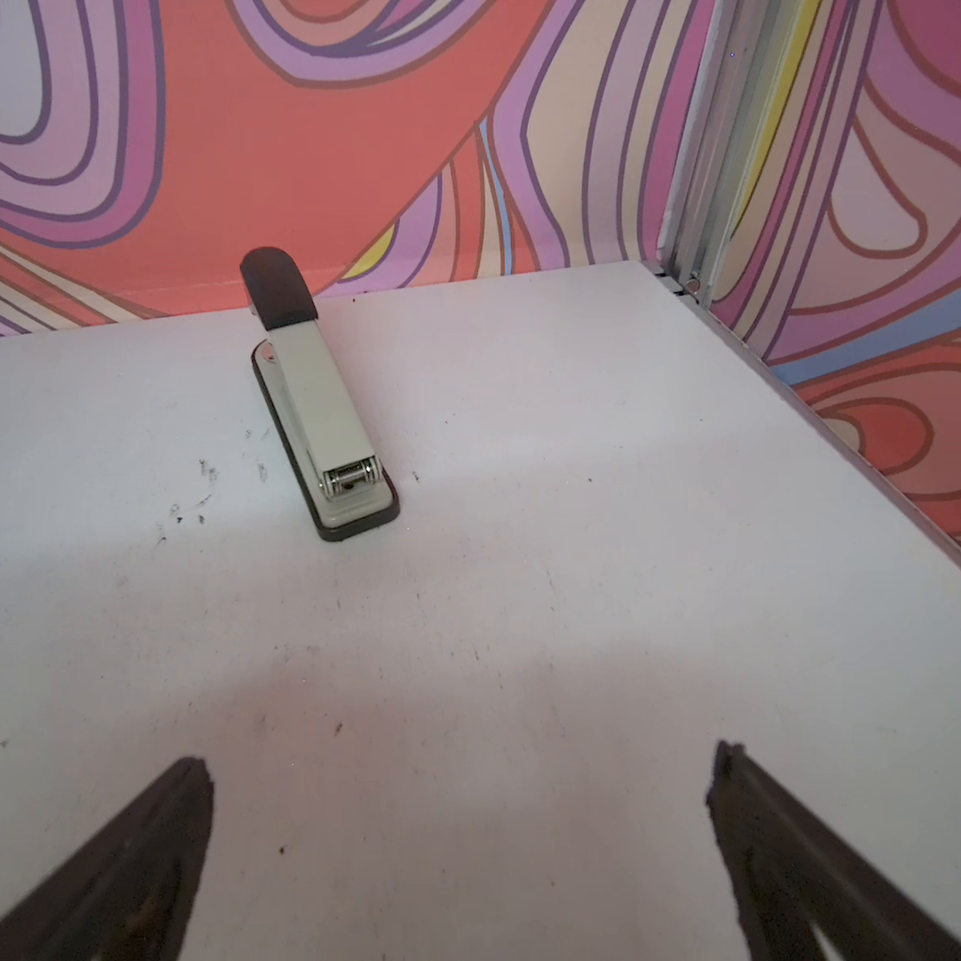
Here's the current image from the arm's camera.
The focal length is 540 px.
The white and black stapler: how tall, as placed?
Its top is 6.1 cm up.
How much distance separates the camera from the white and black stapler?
Roughly 22.3 cm from the viewpoint.
